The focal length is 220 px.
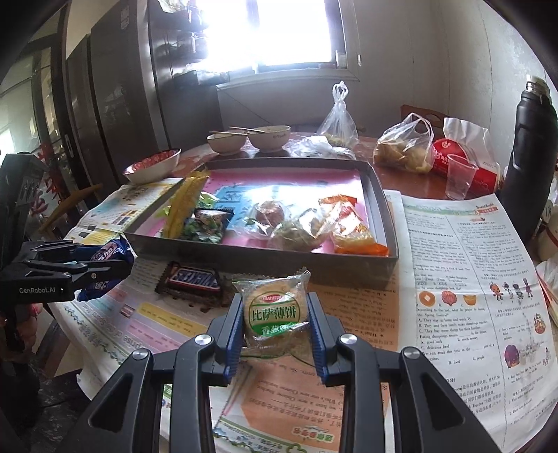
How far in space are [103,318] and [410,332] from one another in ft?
0.983

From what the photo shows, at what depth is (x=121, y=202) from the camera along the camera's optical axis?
1.310ft

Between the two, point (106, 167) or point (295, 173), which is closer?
point (295, 173)

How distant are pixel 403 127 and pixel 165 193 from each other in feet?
1.621

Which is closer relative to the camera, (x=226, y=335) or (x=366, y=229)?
(x=226, y=335)

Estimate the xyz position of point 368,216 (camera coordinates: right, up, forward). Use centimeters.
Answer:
(11.2, 3.4, 24.3)

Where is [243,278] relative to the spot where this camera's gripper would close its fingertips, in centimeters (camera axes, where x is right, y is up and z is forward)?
(-3.3, 0.3, 7.3)

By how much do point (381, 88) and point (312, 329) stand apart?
1.416 metres

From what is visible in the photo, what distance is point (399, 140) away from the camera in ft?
1.201

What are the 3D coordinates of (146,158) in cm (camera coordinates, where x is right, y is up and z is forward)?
(-39.0, 25.4, 51.6)

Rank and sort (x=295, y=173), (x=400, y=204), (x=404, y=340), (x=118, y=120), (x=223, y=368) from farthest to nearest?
(x=118, y=120)
(x=295, y=173)
(x=400, y=204)
(x=404, y=340)
(x=223, y=368)

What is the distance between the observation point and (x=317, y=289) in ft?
0.609

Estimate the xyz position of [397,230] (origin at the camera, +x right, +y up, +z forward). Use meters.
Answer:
(0.147, 0.016, 0.231)

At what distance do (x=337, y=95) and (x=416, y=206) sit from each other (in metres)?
0.352

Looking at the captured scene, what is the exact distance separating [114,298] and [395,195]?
1.343 ft

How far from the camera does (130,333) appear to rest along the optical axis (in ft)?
0.509

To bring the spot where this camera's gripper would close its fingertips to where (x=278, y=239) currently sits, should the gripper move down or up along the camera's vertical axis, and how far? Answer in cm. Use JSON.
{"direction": "up", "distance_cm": 4.0}

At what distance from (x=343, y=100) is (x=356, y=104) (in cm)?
84.8

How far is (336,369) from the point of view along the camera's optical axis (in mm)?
66

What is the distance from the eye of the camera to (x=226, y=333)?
0.082m

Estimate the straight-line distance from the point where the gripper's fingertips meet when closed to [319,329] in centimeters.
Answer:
4.7

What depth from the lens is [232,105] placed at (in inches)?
47.50

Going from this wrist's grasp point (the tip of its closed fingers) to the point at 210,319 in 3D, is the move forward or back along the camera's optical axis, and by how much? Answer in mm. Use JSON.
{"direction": "forward", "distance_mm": 40}

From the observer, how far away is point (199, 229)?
0.216m

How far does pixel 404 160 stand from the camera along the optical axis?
36.5 centimetres

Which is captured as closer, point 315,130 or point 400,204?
point 400,204

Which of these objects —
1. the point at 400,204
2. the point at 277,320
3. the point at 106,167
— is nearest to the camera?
the point at 277,320
